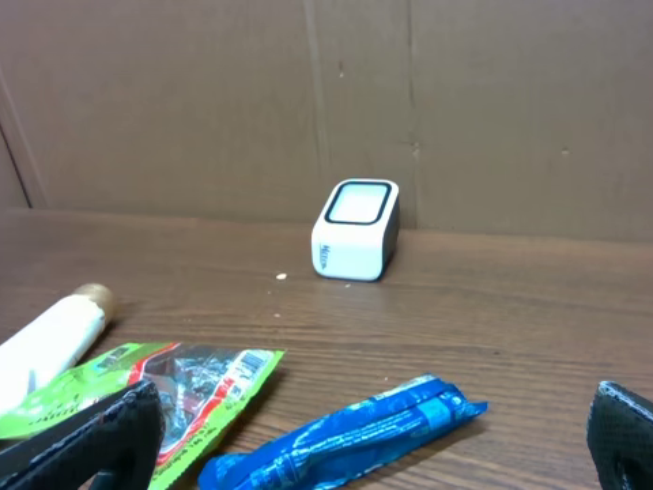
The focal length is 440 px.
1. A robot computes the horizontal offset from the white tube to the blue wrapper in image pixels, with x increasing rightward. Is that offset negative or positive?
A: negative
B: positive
B
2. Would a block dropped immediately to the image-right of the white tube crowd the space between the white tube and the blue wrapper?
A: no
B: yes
B
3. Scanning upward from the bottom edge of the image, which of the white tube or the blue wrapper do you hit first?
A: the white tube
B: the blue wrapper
B
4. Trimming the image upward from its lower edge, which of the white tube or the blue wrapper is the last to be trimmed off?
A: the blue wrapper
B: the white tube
B
